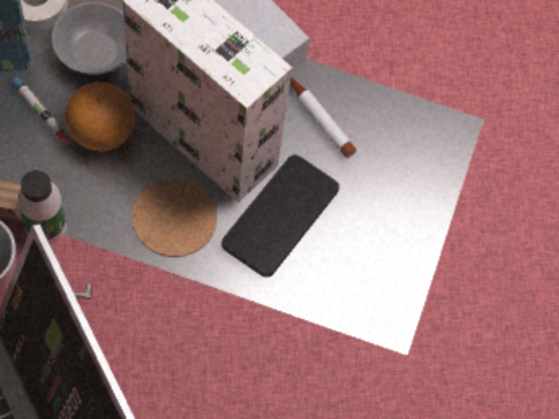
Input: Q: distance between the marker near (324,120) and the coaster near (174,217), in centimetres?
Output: 21 centimeters
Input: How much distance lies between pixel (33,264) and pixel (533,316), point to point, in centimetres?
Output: 55 centimeters
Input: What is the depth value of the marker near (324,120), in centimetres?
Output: 155 centimeters
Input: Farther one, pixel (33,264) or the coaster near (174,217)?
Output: the coaster near (174,217)
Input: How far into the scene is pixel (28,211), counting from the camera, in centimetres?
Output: 141 centimeters
